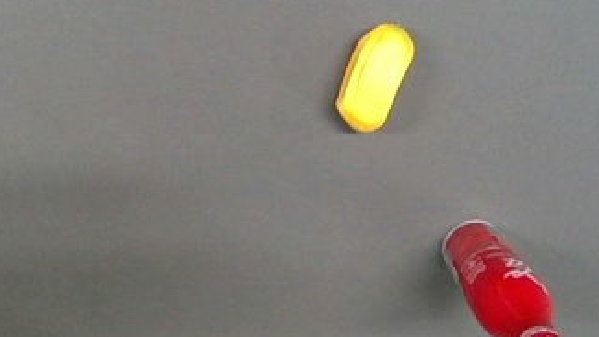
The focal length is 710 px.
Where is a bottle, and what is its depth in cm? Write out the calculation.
Location: (504, 299)
Opposite edges: (483, 325), (537, 278)
Apparent span = sqrt((537 - 483)^2 + (325 - 278)^2) = 72 px
Physical span: about 4.9 cm
Distance from the camera = focal length * physical span / apparent span = 710 * 4.9 / 72 = 48.3 cm
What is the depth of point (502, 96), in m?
0.566
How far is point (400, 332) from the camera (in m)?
0.620
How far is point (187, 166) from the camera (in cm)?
58.6
